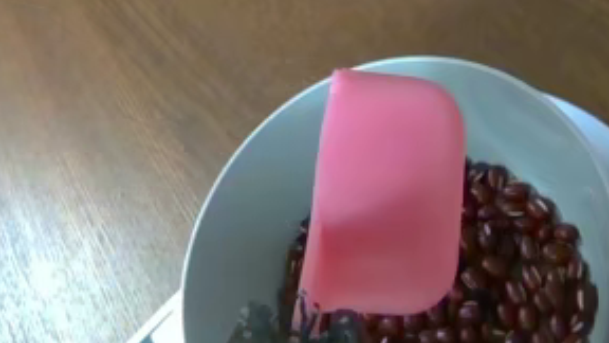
Prompt: distance from the spot at pixel (377,100) to the spot at pixel (282,265)?
A) 228 millimeters
B) 396 millimeters
C) 132 millimeters
D) 686 millimeters
Response: C

Prompt: Please report the distance between the lens and the spot at pixel (282,265).
A) 831 millimeters
B) 434 millimeters
C) 226 millimeters
Response: C

Prompt: Distance of the spot at pixel (37,301) from the lens?
A) 694 millimeters
B) 178 millimeters
C) 352 millimeters
Response: C

Prompt: Could you figure out which of the spot at pixel (538,7) and the spot at pixel (20,111) is farther away?
A) the spot at pixel (538,7)
B) the spot at pixel (20,111)
Response: B

